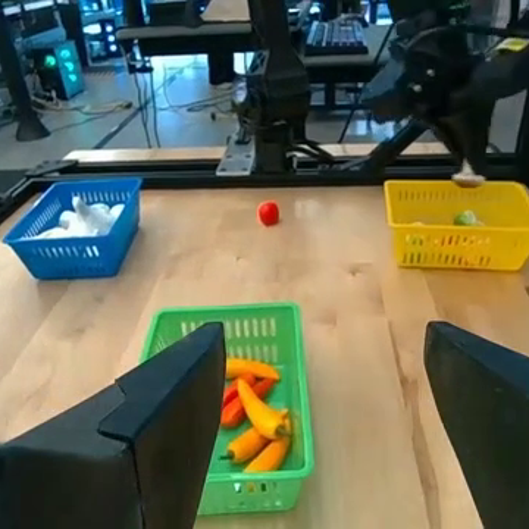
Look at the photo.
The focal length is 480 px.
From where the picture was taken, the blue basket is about 49.8 cm away.
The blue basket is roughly 13.4 cm across.
